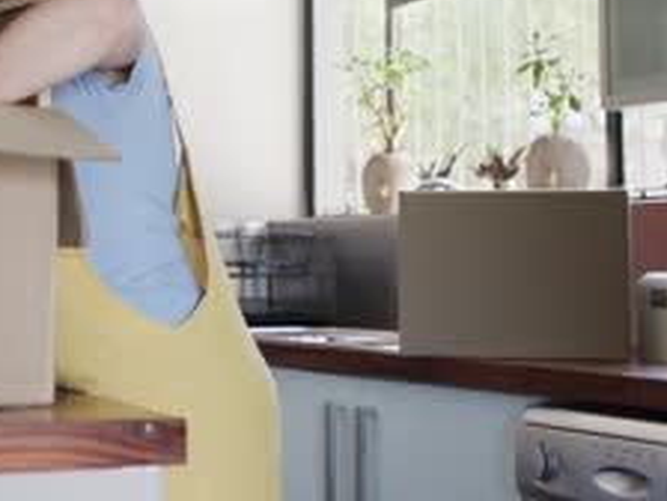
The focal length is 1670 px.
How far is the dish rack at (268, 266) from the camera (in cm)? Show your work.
Edges: (221, 256), (334, 257)
Real size: about 31.1 cm
Size in the image = sqrt((334 - 221)^2 + (257 - 256)^2) = 113 px
Depth = focal length * real size / size in the image = 1670 * 31.1 / 113 = 459.6 cm
